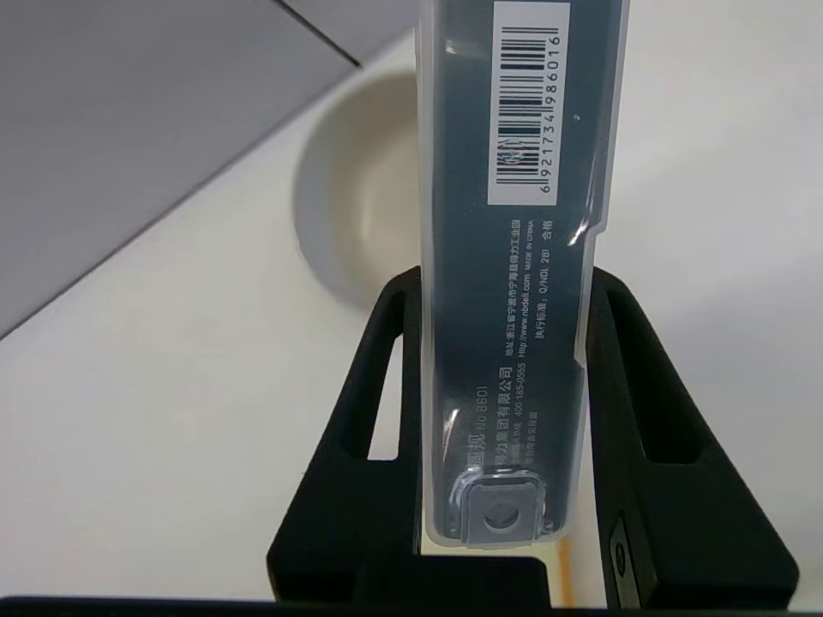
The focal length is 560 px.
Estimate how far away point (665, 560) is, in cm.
7.0
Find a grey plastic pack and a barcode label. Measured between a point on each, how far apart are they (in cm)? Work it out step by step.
Grey plastic pack: at (510, 282), depth ~ 11.6 cm
Barcode label: at (525, 104), depth ~ 10.4 cm
Difference across the image ~ 3.3 cm
Depth difference = 11.6 - 10.4 = 1.2 cm
Straight-line distance = sqrt(difference across the image**2 + depth difference**2) = sqrt(3.3**2 + 1.2**2) = 3.5 cm
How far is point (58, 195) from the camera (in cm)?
32.2
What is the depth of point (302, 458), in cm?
35.3
